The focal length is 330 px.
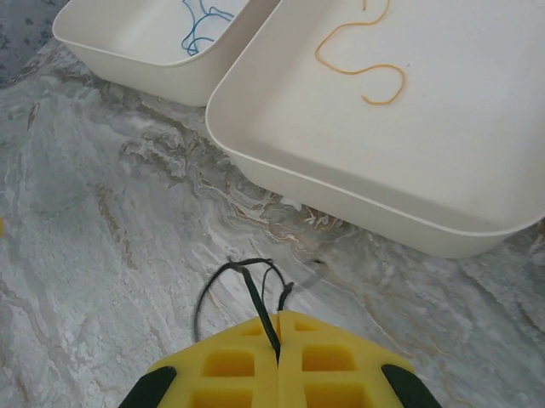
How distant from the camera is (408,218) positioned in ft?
0.649

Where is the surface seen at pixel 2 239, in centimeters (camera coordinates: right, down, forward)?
(-30.7, 4.0, 37.4)

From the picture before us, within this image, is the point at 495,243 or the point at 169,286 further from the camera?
the point at 169,286

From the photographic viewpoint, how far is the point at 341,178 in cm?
30.3

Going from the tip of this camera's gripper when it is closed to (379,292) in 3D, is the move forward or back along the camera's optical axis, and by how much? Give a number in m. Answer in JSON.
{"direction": "forward", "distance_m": 0.163}

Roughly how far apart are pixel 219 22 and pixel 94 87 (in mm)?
196

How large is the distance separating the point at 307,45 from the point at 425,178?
0.202m

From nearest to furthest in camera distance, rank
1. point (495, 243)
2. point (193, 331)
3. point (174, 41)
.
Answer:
point (495, 243) → point (193, 331) → point (174, 41)

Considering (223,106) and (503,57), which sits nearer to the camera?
(223,106)

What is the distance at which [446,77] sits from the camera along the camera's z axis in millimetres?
324

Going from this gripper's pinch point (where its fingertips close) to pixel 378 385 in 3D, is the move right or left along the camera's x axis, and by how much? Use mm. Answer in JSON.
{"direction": "right", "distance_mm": 17}

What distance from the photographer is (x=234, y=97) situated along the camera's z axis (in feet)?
0.995

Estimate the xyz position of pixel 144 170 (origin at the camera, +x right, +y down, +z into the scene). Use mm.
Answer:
(-144, -38, 369)

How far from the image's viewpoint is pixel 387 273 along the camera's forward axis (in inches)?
10.27

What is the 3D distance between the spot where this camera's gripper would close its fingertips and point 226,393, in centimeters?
3.6

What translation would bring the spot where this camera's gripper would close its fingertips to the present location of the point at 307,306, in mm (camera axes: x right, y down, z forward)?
(26, 46, 171)

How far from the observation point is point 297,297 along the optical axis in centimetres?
26.9

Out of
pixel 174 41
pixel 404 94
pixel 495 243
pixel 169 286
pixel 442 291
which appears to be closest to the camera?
pixel 495 243

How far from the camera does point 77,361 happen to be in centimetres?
28.8

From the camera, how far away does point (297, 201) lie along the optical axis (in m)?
0.291

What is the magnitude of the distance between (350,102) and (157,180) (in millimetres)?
219

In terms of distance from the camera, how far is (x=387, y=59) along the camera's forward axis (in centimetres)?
35.2

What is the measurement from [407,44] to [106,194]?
1.204 ft

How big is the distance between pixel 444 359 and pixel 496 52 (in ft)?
0.960

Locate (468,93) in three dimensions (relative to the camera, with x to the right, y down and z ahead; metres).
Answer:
(0.183, -0.104, 0.310)

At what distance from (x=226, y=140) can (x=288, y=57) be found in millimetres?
132

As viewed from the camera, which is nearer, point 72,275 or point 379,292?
point 379,292
